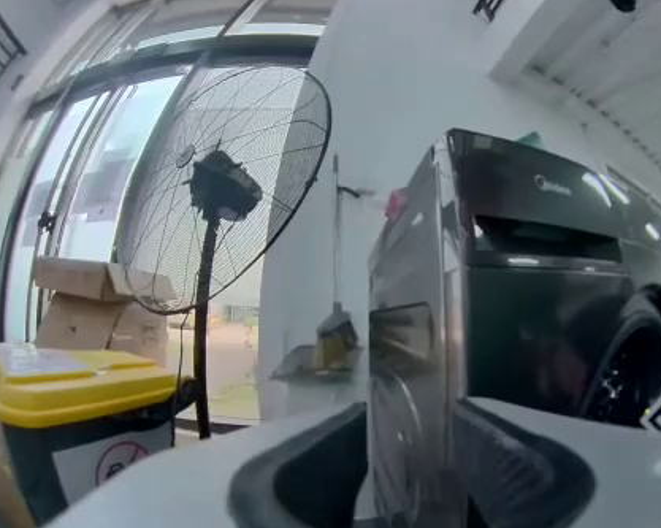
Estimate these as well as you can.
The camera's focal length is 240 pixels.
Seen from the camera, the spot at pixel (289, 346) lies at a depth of eighty-four centimetres.
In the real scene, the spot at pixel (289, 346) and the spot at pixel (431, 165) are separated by seventy-eight centimetres, point to point.
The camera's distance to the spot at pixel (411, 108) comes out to one hundred twelve centimetres.
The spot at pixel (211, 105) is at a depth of one hundred fifty-two centimetres.
